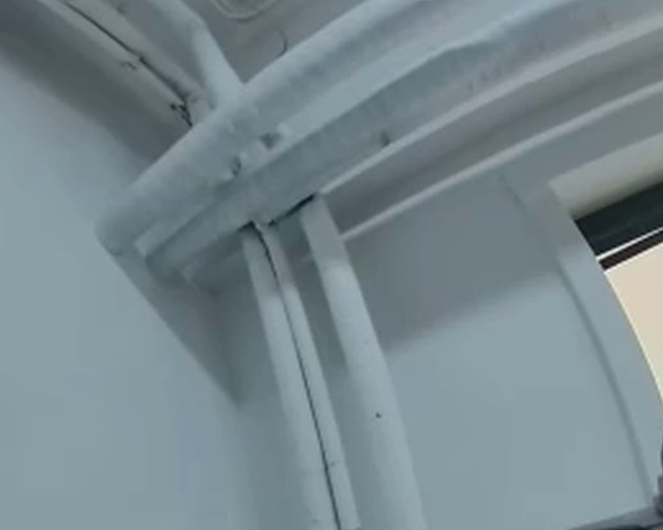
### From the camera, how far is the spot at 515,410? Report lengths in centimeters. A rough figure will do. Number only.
91

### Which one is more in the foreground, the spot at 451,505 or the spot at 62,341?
spot at 62,341

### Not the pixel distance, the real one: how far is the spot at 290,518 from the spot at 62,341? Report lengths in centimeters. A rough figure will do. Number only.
78

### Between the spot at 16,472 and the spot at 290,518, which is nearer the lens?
spot at 16,472

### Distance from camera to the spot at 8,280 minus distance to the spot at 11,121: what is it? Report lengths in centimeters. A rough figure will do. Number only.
-27

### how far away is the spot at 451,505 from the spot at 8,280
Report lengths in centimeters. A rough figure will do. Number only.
115

